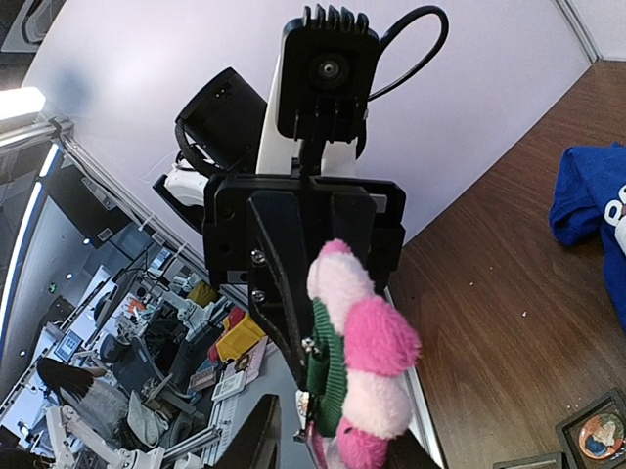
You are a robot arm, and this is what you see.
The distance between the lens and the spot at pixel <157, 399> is 1630 mm.
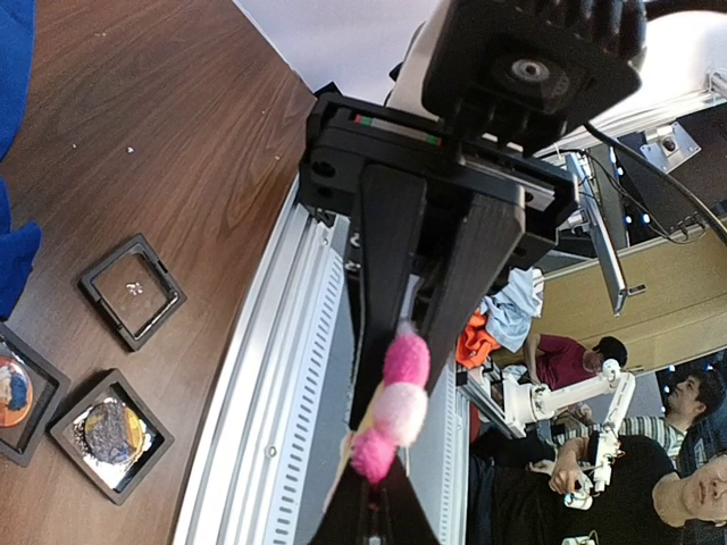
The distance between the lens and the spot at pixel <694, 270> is 2134 mm.
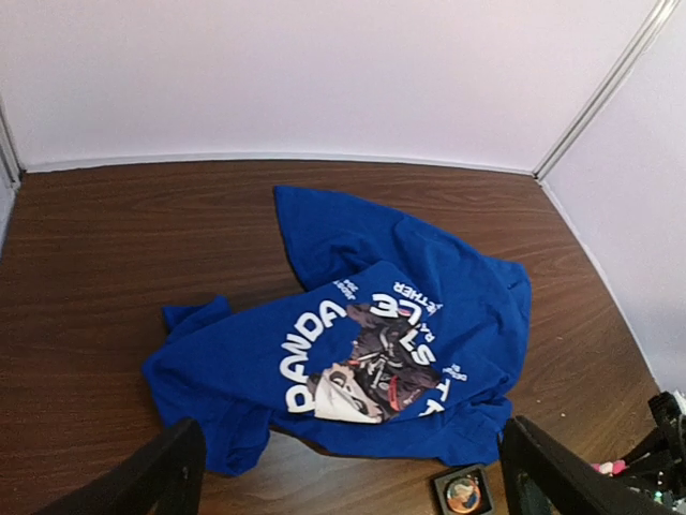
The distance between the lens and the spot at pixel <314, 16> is 420 mm.
